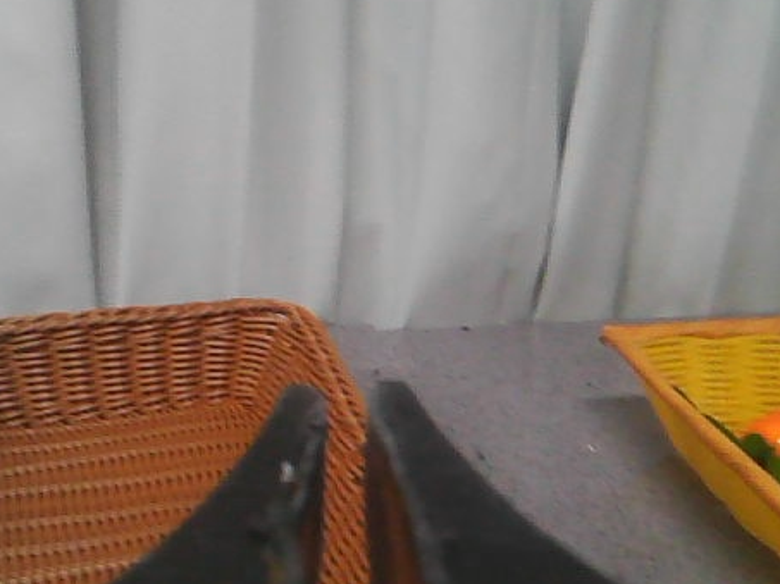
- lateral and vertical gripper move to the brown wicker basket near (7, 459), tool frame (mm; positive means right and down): -177, 199
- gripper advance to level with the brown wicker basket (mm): 297
